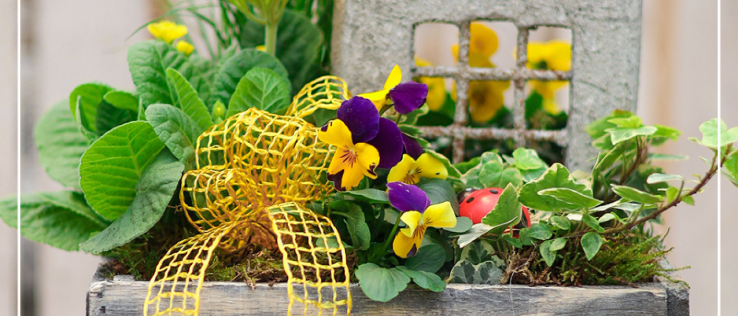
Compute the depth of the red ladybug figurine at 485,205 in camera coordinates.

0.401 m

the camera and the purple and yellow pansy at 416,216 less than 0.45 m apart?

yes

